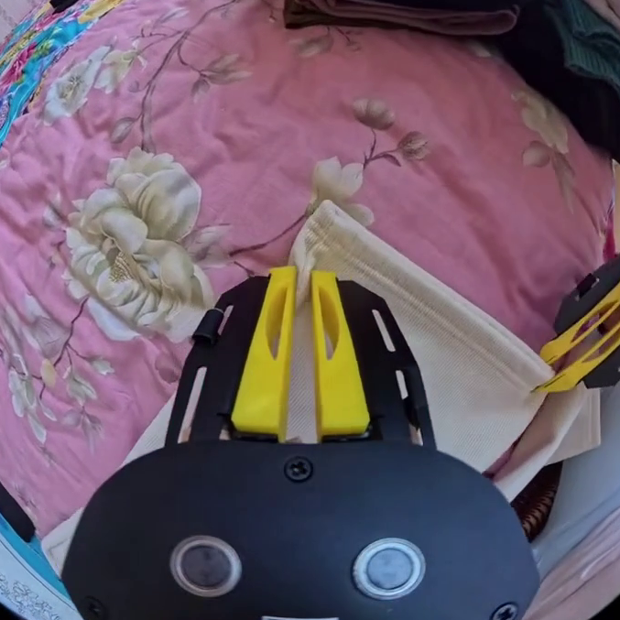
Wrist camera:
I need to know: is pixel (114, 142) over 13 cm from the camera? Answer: Yes
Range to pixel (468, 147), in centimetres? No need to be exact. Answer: 17 cm
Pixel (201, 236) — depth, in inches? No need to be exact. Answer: 7 in
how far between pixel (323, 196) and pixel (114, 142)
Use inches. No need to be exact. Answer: 9 in
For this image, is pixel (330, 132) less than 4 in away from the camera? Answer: No
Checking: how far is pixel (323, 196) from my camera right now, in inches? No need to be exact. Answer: 7 in
